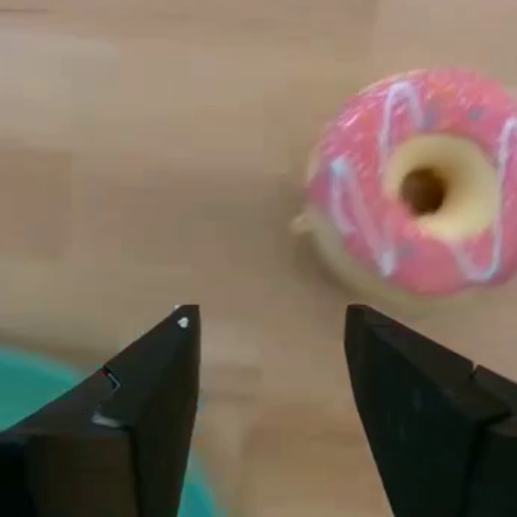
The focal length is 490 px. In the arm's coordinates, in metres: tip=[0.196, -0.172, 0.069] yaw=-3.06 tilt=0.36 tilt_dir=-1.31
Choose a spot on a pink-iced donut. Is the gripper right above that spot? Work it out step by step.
Pink-iced donut: at (429, 184)
Spot straight below the gripper: (277, 294)
Offset right in the image ≈ 0.053 m
Offset up in the image ≈ 0.041 m
Image right, in the arm's axes = (cos(yaw), sin(yaw)) = (cos(-3.06), sin(-3.06)) = (-0.997, -0.082)
Image up, in the arm's axes = (-sin(yaw), cos(yaw)) = (0.082, -0.997)
Move = offset right × image right + offset up × image up = 0.053 × (-0.997, -0.082) + 0.041 × (0.082, -0.997) = (-0.049, -0.045) m
New position = tip + move = (0.196, -0.172) + (-0.049, -0.045) = (0.147, -0.217) m
Length of the move = √((-0.049)² + (-0.045)²) = 0.067 m
Lined up (within 0.02 m)? 0.067 ≥ 0.02, so no
